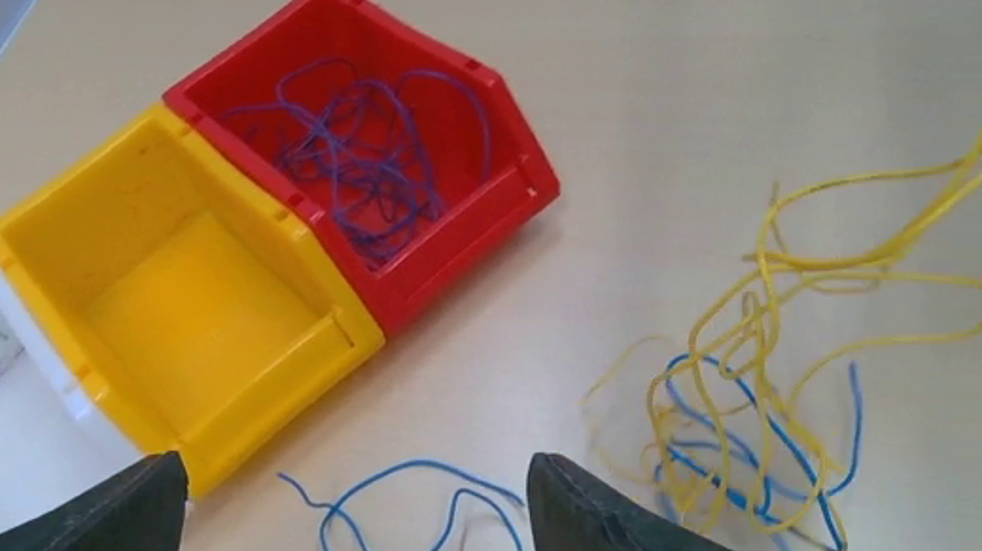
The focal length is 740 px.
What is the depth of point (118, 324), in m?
0.433
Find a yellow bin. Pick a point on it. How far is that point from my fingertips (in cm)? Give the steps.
Where the fingertips would meet: pixel (354, 466), depth ~ 14.9 cm
Yellow bin: pixel (199, 313), depth ~ 42.5 cm
Forward = object depth - fingertip depth = 42.5 - 14.9 = 27.6 cm
Right of the fingertips ~ -10.0 cm
Down from the fingertips ~ -5.8 cm
Straight-line distance = sqrt(forward**2 + right**2 + down**2) = sqrt(27.6**2 + (-10.0)**2 + (-5.8)**2) = 29.9 cm
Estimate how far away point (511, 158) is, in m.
0.371
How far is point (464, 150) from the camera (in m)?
0.406
